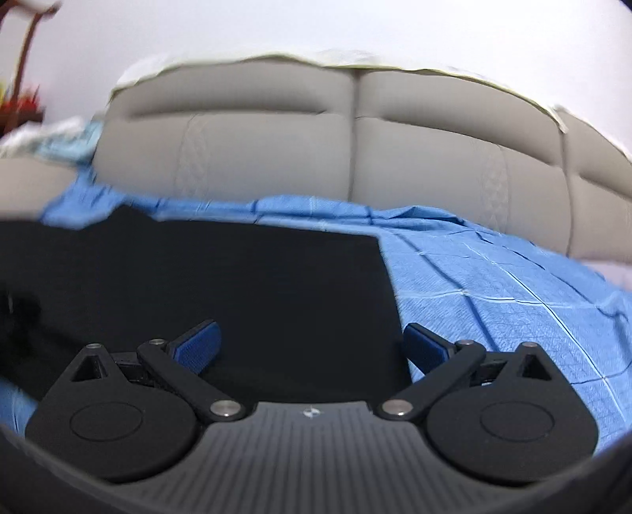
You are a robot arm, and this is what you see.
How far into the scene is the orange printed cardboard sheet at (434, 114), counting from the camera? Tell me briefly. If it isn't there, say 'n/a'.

n/a

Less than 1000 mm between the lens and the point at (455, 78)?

Yes.

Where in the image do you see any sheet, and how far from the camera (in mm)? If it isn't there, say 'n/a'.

(494, 285), 246 mm

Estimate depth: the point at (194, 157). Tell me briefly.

About 578 mm.

